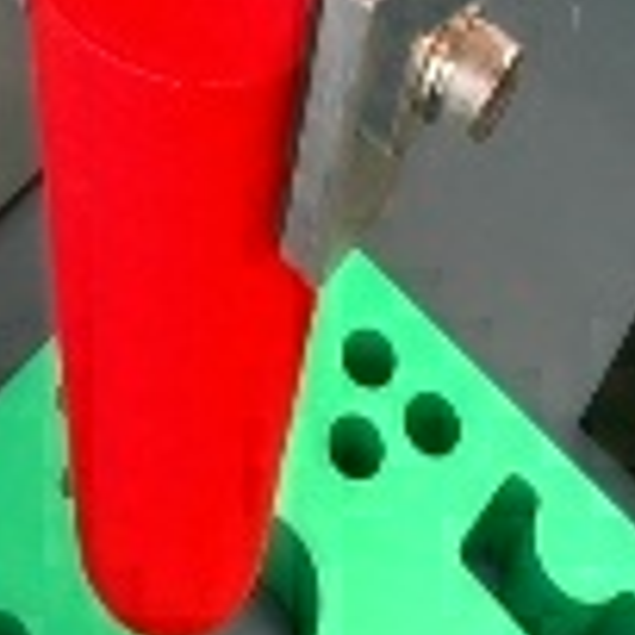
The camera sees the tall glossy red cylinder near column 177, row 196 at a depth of one hundred thirty-seven millimetres.
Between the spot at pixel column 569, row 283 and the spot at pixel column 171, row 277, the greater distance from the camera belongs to the spot at pixel column 569, row 283.
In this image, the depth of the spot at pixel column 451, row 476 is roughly three hundred ninety-four millimetres.
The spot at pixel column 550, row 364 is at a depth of four hundred eighty-six millimetres.
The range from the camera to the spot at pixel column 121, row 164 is one hundred thirty-six millimetres.
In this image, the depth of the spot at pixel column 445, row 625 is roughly three hundred sixty-seven millimetres.
